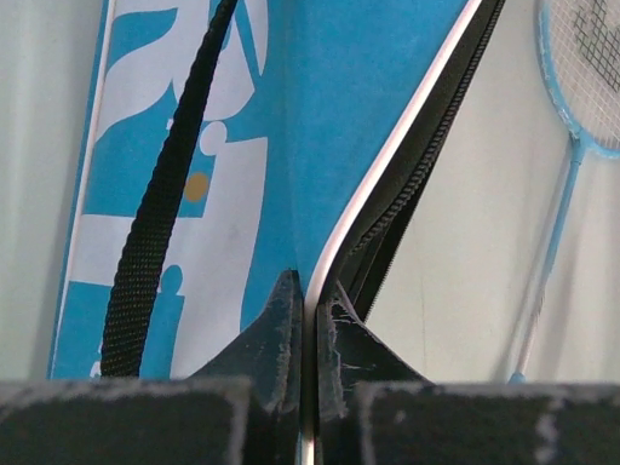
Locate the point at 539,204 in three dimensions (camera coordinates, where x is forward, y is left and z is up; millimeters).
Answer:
(418, -187, 23)

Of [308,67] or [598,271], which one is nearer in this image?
[308,67]

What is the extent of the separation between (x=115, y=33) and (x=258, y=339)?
21.0cm

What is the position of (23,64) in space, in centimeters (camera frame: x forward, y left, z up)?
(23.3, 12.8, 7.5)

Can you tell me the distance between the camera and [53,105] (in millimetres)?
239

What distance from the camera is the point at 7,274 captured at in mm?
230

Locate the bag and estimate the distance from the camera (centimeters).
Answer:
(337, 79), 13.2 centimeters

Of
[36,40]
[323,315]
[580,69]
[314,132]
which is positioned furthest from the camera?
[580,69]

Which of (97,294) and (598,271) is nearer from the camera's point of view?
(97,294)

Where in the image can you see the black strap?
(166,201)

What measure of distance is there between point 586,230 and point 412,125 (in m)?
0.403

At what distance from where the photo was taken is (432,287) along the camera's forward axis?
357 millimetres

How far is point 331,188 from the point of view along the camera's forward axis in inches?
4.72

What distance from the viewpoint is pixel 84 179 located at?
9.60 inches

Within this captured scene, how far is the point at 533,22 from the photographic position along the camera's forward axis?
41.7 cm

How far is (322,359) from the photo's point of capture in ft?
0.298

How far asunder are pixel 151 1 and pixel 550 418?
27.4 centimetres

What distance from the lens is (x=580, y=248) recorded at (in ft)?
1.467
